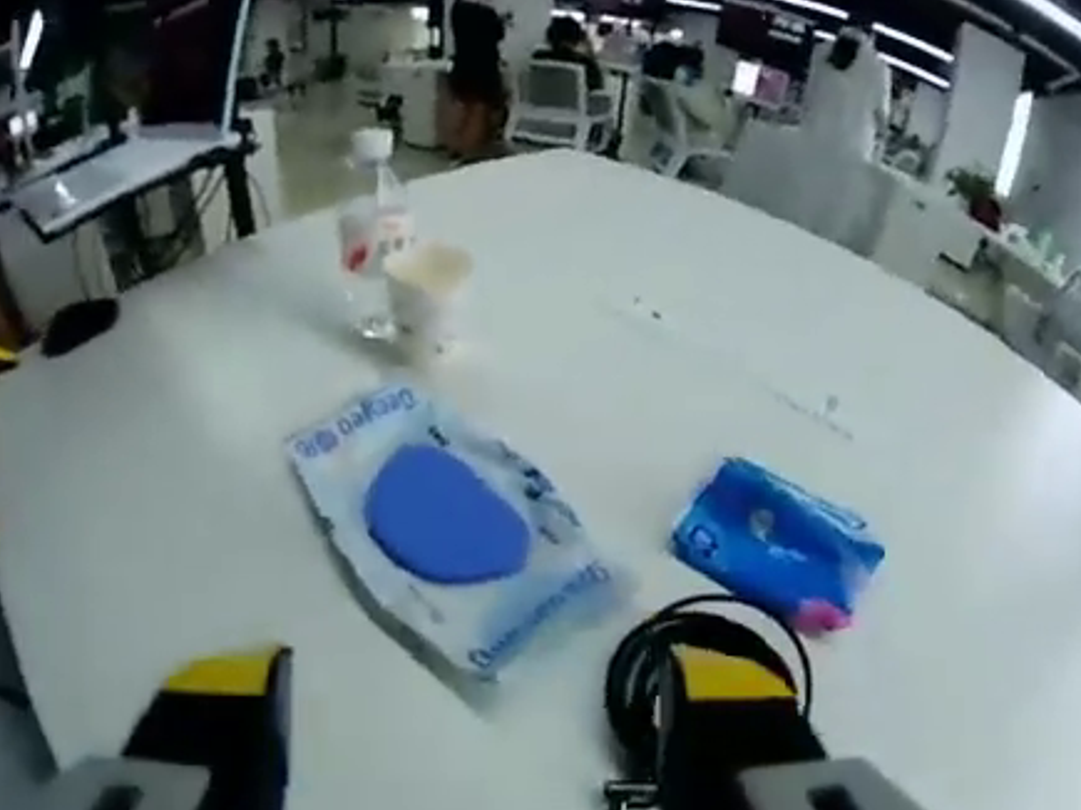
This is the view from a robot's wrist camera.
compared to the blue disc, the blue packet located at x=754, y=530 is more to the right in this shot.
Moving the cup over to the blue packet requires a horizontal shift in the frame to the right.
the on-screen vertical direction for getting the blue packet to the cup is up
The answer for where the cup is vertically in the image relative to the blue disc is up.
